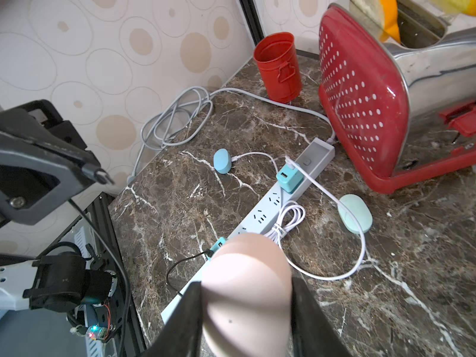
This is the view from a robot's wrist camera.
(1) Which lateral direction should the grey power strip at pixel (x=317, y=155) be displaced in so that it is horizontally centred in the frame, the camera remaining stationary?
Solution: Left
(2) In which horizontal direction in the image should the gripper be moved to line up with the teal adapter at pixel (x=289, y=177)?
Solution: Right
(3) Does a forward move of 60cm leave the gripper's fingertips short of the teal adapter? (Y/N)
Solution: N
